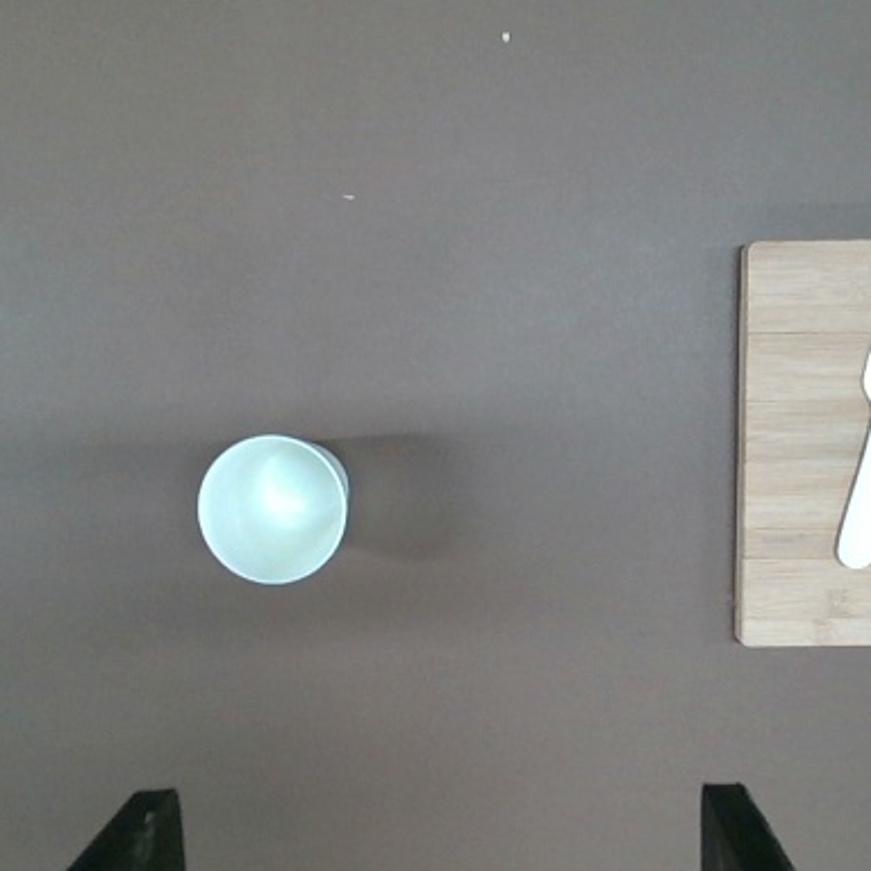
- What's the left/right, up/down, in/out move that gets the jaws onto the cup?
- Left 4.7 inches, then up 0.4 inches, then forward 14.5 inches
